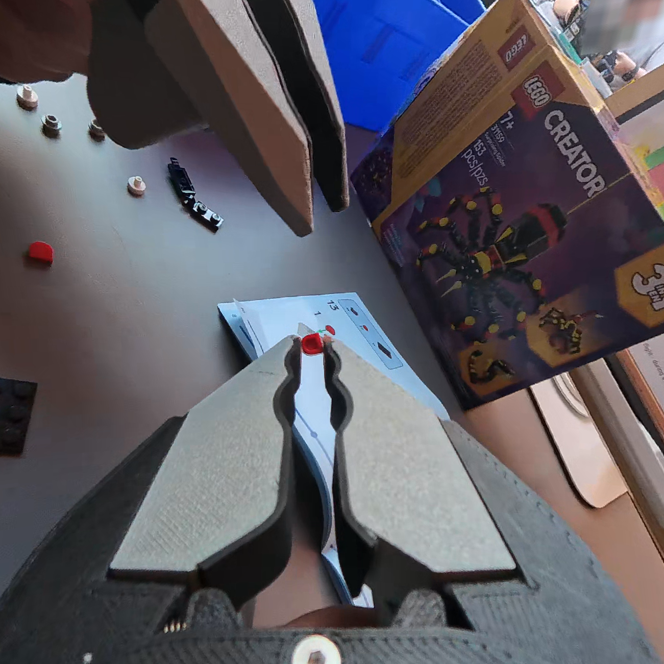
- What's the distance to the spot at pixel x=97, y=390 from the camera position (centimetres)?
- 15.2 cm
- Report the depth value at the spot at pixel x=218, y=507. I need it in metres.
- 0.070 m
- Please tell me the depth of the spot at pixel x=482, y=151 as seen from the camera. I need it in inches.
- 10.4 in
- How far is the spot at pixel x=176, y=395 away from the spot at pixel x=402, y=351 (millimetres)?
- 158 mm
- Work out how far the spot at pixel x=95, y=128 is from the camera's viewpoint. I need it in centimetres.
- 20.9 cm
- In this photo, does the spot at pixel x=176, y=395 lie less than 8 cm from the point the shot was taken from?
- no
